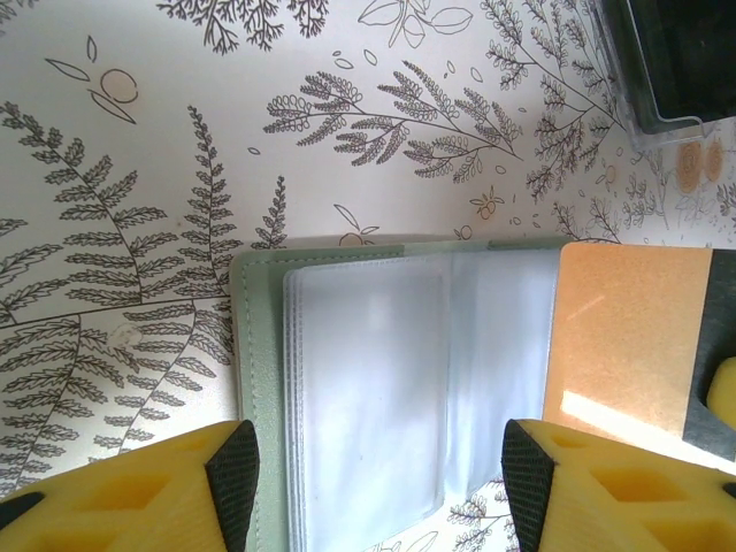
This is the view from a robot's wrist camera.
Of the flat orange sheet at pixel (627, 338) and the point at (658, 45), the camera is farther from the point at (658, 45).
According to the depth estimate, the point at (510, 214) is 19 centimeters from the camera.
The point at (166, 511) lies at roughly 6 centimeters from the camera.
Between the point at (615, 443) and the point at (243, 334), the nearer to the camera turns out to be the point at (615, 443).
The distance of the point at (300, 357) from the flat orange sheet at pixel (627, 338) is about 9 centimeters.
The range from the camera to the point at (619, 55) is 21 centimeters.
